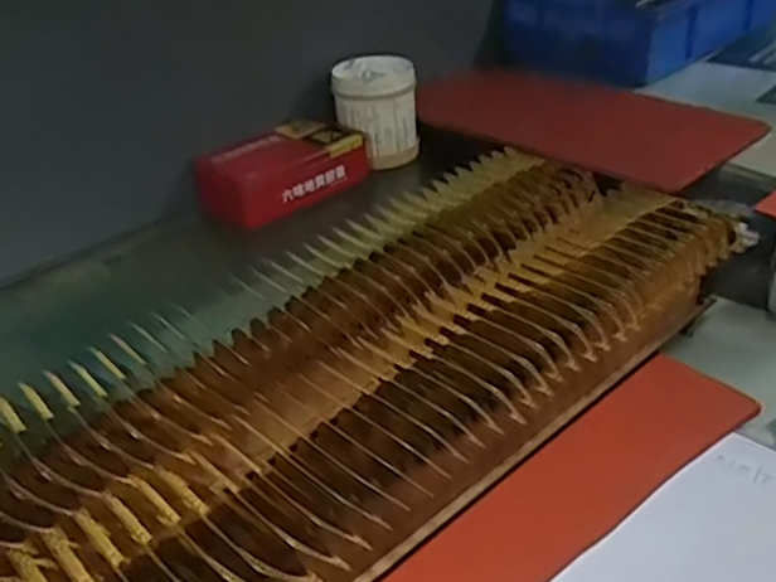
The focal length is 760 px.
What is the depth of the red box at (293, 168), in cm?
81.8
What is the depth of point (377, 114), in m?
0.828
